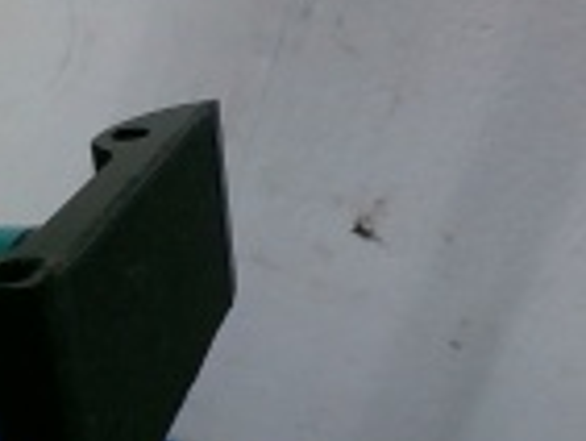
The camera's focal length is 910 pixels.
Depth comparison between the spot at pixel (43, 322) and the spot at pixel (147, 14): which is farther?
Answer: the spot at pixel (147, 14)
camera to the spot at pixel (230, 426) distance pls
Measure in millimeters.
Answer: 294 mm
Give the depth of the spot at pixel (363, 413) relative to the camera. Measure in millimeters.
Answer: 279 mm
Can you estimate how far the spot at pixel (243, 147) is from the spot at pixel (363, 413)? Measure in millimeters.
Answer: 87 mm
how far is the spot at pixel (276, 126) from the spot at pixel (43, 322) in real life
Measure in millimeters.
Answer: 199 mm
What's the depth to the spot at pixel (243, 147)? Measure in millimeters.
Answer: 274 mm
Looking at this photo, what's the depth of the spot at pixel (276, 126)? Measure in millimeters.
Answer: 270 mm
